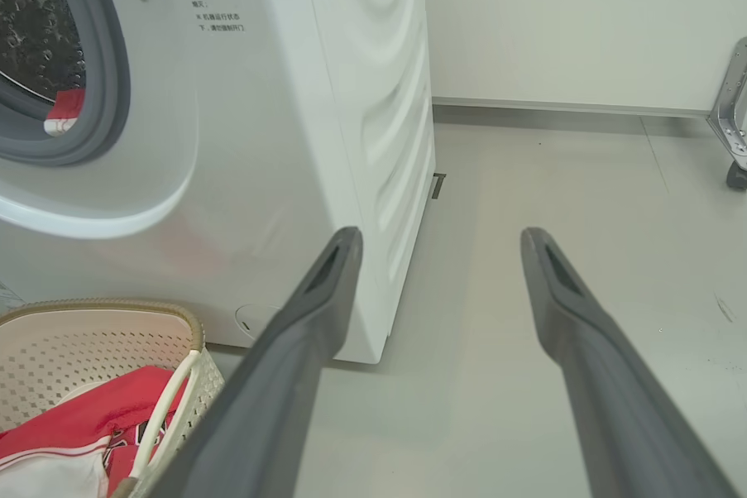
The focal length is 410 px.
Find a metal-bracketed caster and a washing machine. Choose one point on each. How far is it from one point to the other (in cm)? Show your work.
Metal-bracketed caster: pixel (746, 166), depth ~ 71.8 cm
Washing machine: pixel (217, 21), depth ~ 24.5 cm
Difference across the image ~ 71.1 cm
Depth difference = 71.8 - 24.5 = 47.3 cm
Distance = sqrt(difference across the image**2 + depth difference**2) = sqrt(71.1**2 + 47.3**2) = 85.4 cm
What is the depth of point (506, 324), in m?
0.58
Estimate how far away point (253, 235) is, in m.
0.37
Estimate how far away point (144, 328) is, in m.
0.47
